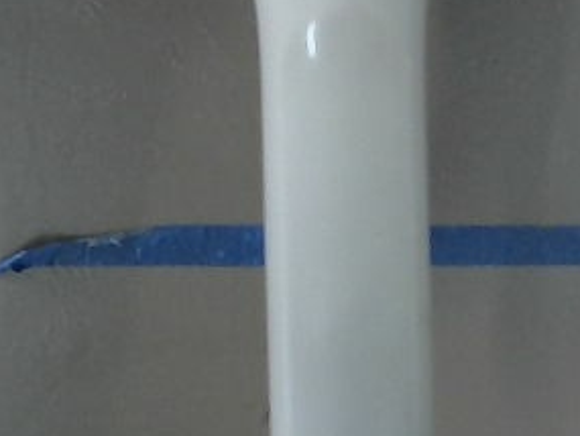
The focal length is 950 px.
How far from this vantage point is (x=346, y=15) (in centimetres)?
13.0

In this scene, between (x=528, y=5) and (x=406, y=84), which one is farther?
(x=528, y=5)

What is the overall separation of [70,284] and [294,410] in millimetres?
88

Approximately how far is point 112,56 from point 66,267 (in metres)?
0.048

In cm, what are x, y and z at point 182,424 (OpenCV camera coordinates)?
(-2.5, 4.8, 22.2)

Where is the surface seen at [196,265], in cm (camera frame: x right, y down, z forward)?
(-2.0, 1.0, 20.7)

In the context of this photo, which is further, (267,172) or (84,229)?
(84,229)

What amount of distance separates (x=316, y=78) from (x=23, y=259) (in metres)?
0.097

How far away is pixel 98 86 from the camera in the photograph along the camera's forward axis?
0.190m

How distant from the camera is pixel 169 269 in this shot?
0.207m

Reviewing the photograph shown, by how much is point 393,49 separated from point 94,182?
0.087 meters

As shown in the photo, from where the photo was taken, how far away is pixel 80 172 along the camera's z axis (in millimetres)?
196

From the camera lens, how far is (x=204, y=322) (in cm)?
21.2

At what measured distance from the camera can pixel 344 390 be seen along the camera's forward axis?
13.2 centimetres

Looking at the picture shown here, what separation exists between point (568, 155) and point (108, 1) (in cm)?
10.2

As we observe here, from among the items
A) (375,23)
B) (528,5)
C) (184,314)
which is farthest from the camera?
(184,314)

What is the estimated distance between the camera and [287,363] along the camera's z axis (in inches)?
5.29

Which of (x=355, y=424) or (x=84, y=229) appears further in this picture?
(x=84, y=229)

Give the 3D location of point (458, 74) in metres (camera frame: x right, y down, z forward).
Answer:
(0.035, -0.030, 0.194)

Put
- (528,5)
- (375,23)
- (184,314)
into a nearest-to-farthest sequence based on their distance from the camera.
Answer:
(375,23) < (528,5) < (184,314)

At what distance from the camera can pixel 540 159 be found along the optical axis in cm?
20.3

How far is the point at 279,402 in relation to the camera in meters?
0.136
